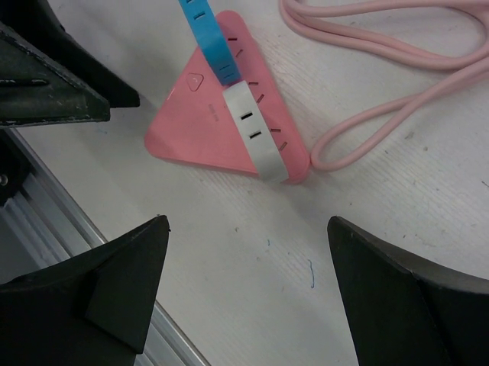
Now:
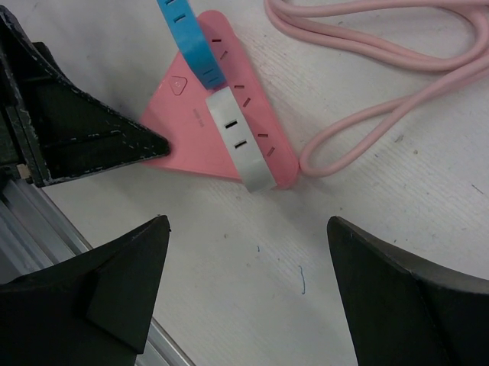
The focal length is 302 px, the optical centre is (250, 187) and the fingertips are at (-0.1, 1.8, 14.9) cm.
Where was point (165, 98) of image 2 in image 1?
[182, 94]
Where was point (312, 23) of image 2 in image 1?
[324, 23]
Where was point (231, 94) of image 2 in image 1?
[247, 88]
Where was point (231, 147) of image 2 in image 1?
[247, 138]
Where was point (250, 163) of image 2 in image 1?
[264, 153]
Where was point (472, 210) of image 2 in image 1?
[482, 207]
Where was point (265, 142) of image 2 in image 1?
[278, 136]
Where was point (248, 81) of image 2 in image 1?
[262, 78]
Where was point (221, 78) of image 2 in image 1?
[237, 74]
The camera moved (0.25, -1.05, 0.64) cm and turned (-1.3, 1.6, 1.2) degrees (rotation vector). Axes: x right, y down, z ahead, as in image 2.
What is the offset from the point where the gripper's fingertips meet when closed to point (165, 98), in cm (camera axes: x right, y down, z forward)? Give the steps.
Match in image 1: (182, 94)
Lens distortion: small
Corrected for the turn = (182, 94) rotated by (1.3, -1.6, -1.2) degrees = (171, 87)
Disparity in y = 87 - 98 = -11 px
Pixels from centre = 87 - 187 = -100 px
Depth = (focal length * move down - pixels from centre * move ahead) / disparity = (302 * (-1.05) - (-100) * 0.64) / (-11) = (-317.1 - (-64)) / (-11) = -253.1 / (-11) = 23.0 cm
Right of the camera = (x - centre x) * depth / focal length = (165 - 250) * 23.0 / 302 = -6.5 cm
Down from the camera = (y - centre y) * depth / focal length = (98 - 187) * 23.0 / 302 = -6.8 cm
From the fingertips = (right, down, depth) - fingertips = (-6.5, -6.8, 23.0) - (-0.1, 1.8, 14.9) = (-6.4, -8.6, 8.1) cm
Would the fingertips close on that exact spot? no
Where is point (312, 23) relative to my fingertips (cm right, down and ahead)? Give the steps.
Match in image 1: (324, 23)
Lens distortion: small
Corrected for the turn = (324, 23) rotated by (1.3, -1.6, -1.2) degrees = (312, 14)
Disparity in y = 14 - 23 = -9 px, too small to triangulate
Depth by eye ~ 23.1 cm
Right of the camera ~ 4.8 cm
Down from the camera ~ -12.8 cm
From the fingertips = (right, down, depth) - fingertips = (4.8, -12.8, 23.1) - (-0.1, 1.8, 14.9) = (4.9, -14.6, 8.2) cm
Would the fingertips close on that exact spot? no
